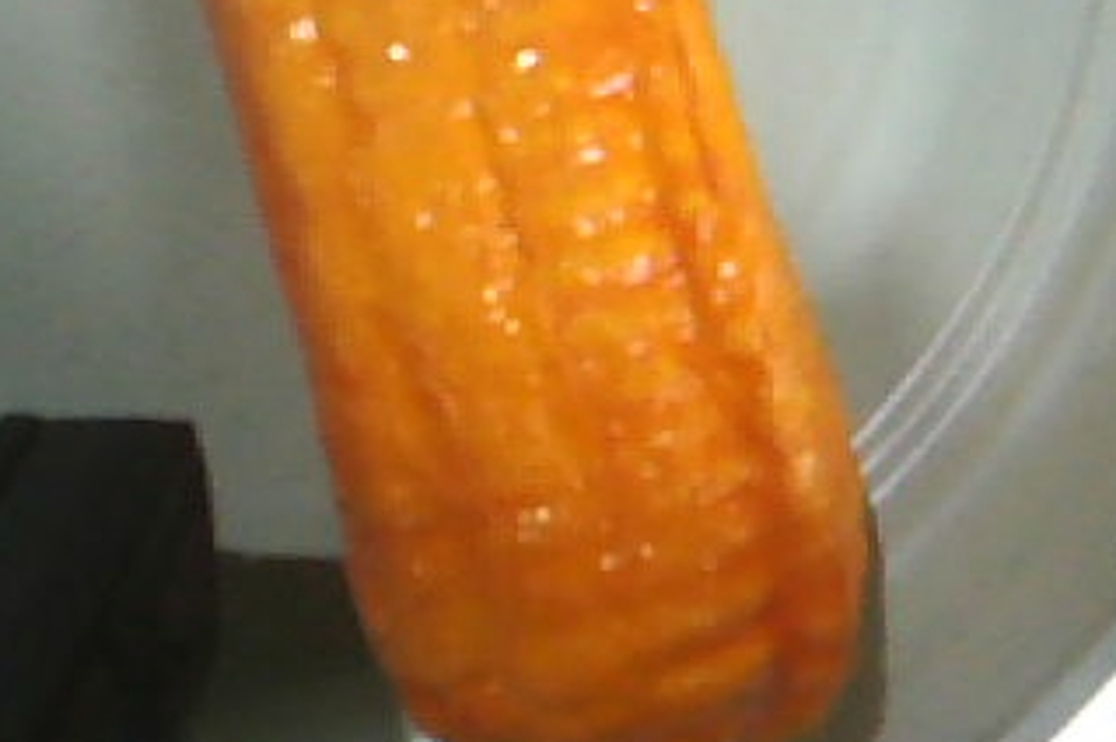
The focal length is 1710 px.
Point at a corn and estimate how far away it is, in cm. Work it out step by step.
Position in the image: (568, 365)
Opposite edges: (243, 134), (706, 7)
Size in pixels = √((706 - 243)² + (134 - 7)²) = 480 px
Actual size ≈ 3.3 cm
Distance from the camera = focal length · actual size / size in pixels = 1710 · 3.3 / 480 = 11.8 cm
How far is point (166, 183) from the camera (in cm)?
15.1
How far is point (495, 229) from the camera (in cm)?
11.6
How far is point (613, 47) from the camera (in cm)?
11.8
